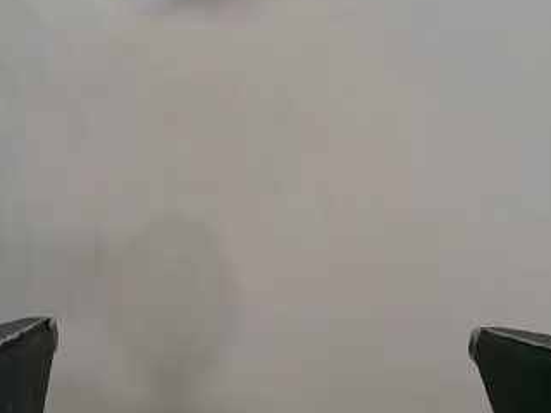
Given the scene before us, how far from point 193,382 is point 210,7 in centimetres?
13.2

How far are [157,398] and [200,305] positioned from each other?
0.028 metres

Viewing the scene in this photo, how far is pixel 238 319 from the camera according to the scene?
177 millimetres

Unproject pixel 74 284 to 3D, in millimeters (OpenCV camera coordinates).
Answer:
(-53, 20, 173)

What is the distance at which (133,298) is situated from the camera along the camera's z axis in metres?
0.175

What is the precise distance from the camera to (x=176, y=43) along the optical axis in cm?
22.6

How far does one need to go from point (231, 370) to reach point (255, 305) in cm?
2.0

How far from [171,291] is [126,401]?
0.032 meters

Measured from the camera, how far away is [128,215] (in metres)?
0.188

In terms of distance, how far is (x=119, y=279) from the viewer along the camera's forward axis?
17.7cm

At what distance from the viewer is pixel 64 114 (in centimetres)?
20.2

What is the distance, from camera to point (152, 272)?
0.180 meters

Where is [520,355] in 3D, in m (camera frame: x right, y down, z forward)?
(0.032, 0.020, 0.091)

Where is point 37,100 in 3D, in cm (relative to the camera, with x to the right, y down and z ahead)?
(-7.2, -3.2, 20.2)

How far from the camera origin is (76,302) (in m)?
0.170

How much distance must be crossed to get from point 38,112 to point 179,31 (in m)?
0.056

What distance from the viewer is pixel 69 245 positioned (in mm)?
179
